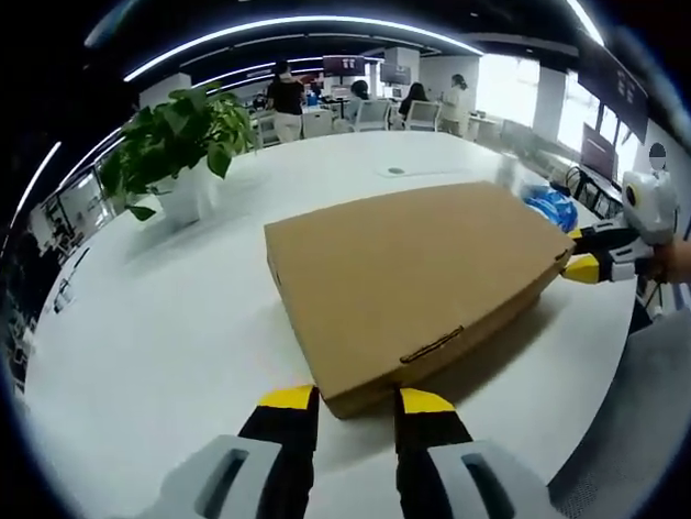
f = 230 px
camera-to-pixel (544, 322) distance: 19 cm
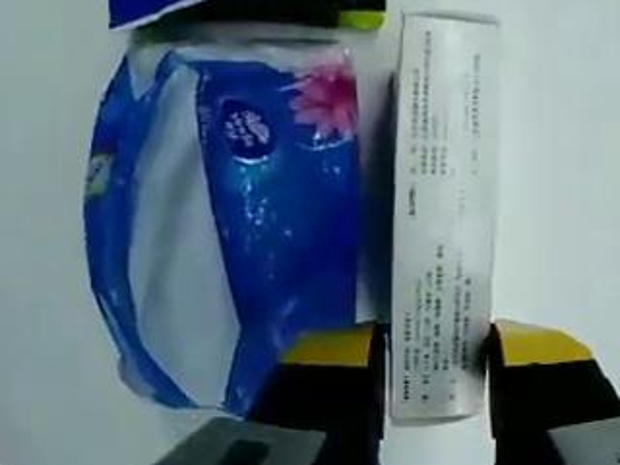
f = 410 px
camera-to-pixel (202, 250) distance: 11 cm
